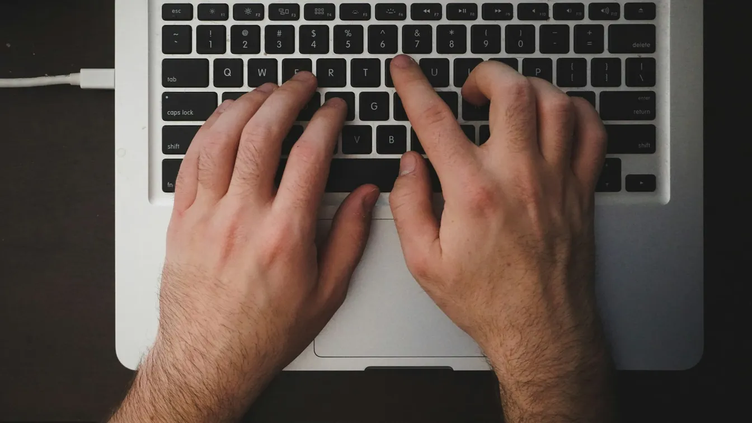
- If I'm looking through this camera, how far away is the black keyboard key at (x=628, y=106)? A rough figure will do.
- The camera is 29 centimeters from the black keyboard key at (x=628, y=106).
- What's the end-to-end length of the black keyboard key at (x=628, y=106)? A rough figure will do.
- It's 3 centimeters long.
